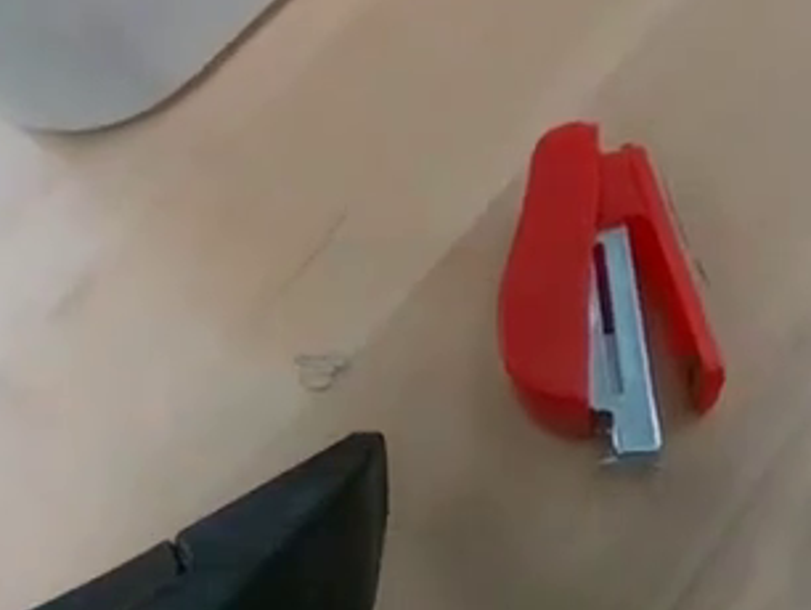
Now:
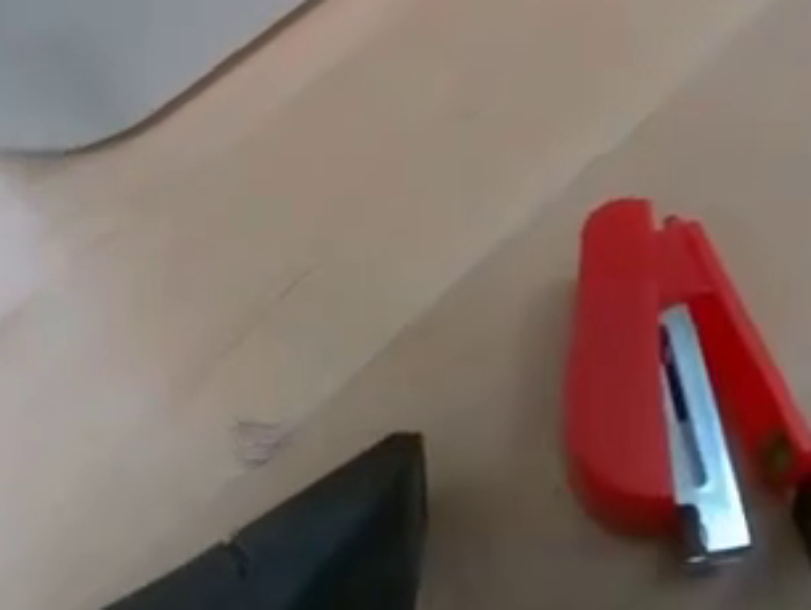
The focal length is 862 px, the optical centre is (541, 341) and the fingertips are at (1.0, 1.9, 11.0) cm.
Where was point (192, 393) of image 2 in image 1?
[253, 337]
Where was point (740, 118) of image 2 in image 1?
[733, 40]
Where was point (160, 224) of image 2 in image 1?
[199, 188]
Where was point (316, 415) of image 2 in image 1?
[376, 337]
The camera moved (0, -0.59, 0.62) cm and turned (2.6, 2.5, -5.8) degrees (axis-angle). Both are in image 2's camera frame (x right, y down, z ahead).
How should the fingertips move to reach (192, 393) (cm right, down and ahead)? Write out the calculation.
Match in image 1: (253, 337)
Lens distortion: small
With the camera's turn undone = (253, 337) rotated by (-2.6, -2.5, 5.8) degrees = (211, 345)
Disparity in y = 345 - 393 = -48 px
Pixels from centre = 345 - 341 = 4 px
Depth = (focal length × move down - pixels from centre × move ahead) / disparity = (862 × (-0.59) - 4 × 0.62) / (-48) = (-508.58 - 2.48) / (-48) = -511.06 / (-48) = 10.6 cm
Right of the camera = (x - centre x) × depth / focal length = (192 - 541) × 10.6 / 862 = -4.3 cm
Down from the camera = (y - centre y) × depth / focal length = (393 - 341) × 10.6 / 862 = 0.6 cm
Offset = (right, down, depth) - fingertips = (-4.3, 0.6, 10.6) - (1.0, 1.9, 11.0) = (-5.3, -1.3, -0.4) cm
If I closed now, would that point be between the fingertips? no
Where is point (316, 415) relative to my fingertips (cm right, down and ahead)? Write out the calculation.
Match in image 1: (376, 337)
Lens distortion: small
With the camera's turn undone = (376, 337) rotated by (-2.6, -2.5, 5.8) degrees = (336, 357)
Disparity in y = 357 - 415 = -58 px
Pixels from centre = 357 - 341 = 16 px
Depth = (focal length × move down - pixels from centre × move ahead) / disparity = (862 × (-0.59) - 16 × 0.62) / (-58) = (-508.58 - 9.92) / (-58) = -518.5 / (-58) = 8.9 cm
Right of the camera = (x - centre x) × depth / focal length = (316 - 541) × 8.9 / 862 = -2.3 cm
Down from the camera = (y - centre y) × depth / focal length = (415 - 341) × 8.9 / 862 = 0.8 cm
Offset = (right, down, depth) - fingertips = (-2.3, 0.8, 8.9) - (1.0, 1.9, 11.0) = (-3.3, -1.1, -2.1) cm
If I closed now, would that point be between the fingertips? maybe
